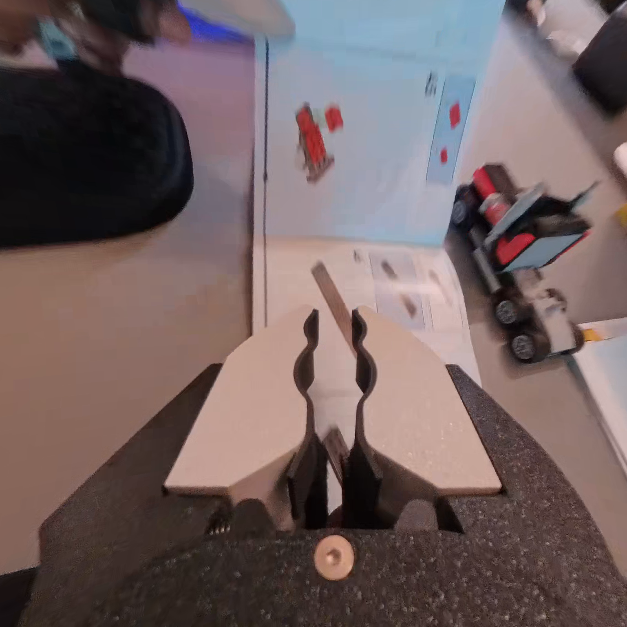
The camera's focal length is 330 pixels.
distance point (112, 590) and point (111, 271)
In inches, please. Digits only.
6.8
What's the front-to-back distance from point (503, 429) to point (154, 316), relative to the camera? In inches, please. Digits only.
4.3
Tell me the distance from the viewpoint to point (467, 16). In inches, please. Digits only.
6.4
